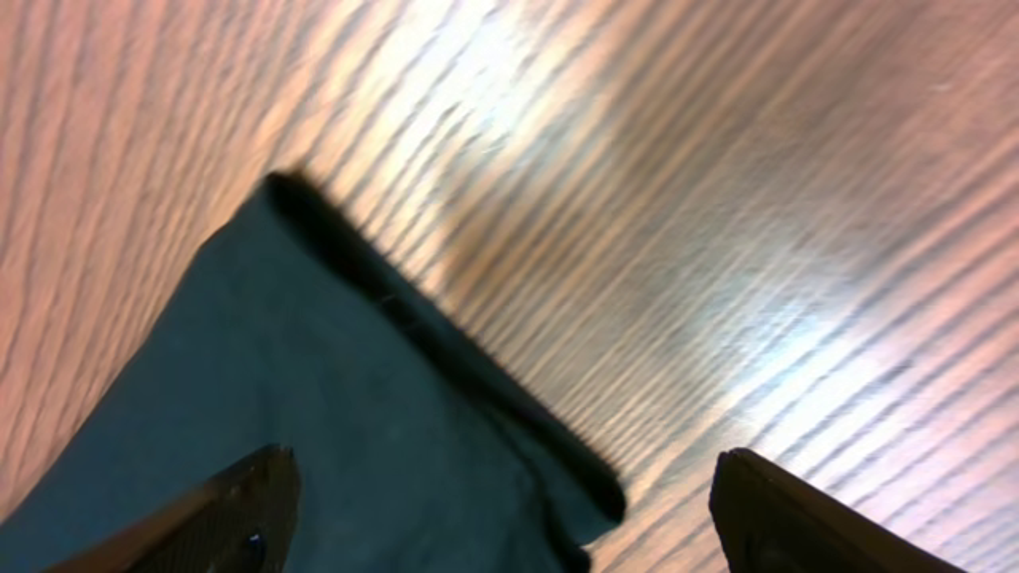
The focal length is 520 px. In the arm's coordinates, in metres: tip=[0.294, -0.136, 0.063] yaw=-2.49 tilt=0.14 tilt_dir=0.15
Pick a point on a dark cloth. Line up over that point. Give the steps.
Dark cloth: at (303, 357)
Spot straight below the gripper: (534, 317)
Offset right in the image ~ -0.079 m
Offset up in the image ~ -0.020 m
Image right, in the arm's axes = (cos(yaw), sin(yaw)) = (cos(-2.49), sin(-2.49)) = (-0.795, -0.606)
Image up, in the arm's axes = (-sin(yaw), cos(yaw)) = (0.606, -0.795)
Move = offset right * image right + offset up * image up = -0.079 * (-0.795, -0.606) + (-0.020) * (0.606, -0.795) = (0.051, 0.064) m
New position = tip + move = (0.294, -0.136) + (0.051, 0.064) = (0.345, -0.072) m
Distance to move = sqrt(0.051**2 + 0.064**2) = 0.082 m
Lined up to begin with (within 0.02 m)? 0.082 >= 0.02, so no
